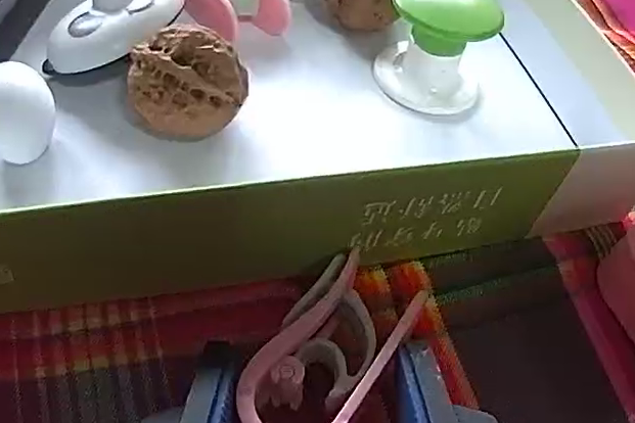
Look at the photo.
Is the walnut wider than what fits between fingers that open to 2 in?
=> No.
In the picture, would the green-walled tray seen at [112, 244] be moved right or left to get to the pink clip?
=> right
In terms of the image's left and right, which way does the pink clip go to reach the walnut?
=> left
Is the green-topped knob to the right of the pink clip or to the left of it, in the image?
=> right
